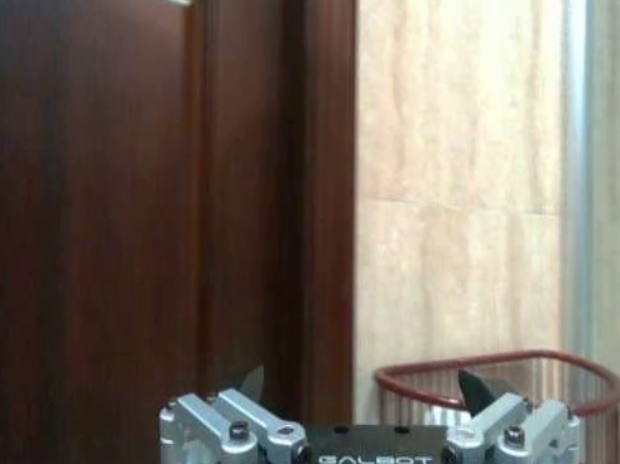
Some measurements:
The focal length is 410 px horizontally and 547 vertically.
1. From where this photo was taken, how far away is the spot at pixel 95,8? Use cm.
I'd estimate 61.7 centimetres.
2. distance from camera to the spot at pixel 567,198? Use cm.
Somewhere near 79.7 centimetres.
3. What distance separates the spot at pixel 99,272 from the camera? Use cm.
Close to 61.4 centimetres.
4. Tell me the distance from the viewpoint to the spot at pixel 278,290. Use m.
Depth: 0.695 metres.
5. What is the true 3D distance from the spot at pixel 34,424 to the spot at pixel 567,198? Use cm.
My estimate is 95.9 centimetres.
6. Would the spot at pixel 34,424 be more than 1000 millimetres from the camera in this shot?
no
